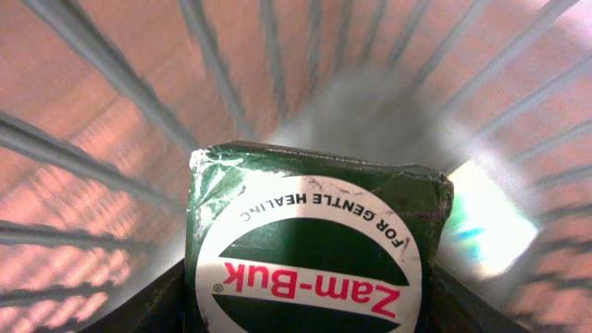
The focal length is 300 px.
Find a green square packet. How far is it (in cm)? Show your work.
Position in the image: (315, 225)
Edge pixels: (187, 236), (437, 244)
Size in pixels = sqrt((437 - 187)**2 + (244 - 236)**2) = 250 px
Physical size ~ 6.1 cm
Distance = focal length * physical size / size in pixels = 300 * 6.1 / 250 = 7.3 cm
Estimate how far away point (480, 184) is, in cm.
27.7
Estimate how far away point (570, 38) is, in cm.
16.7
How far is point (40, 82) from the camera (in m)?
0.092
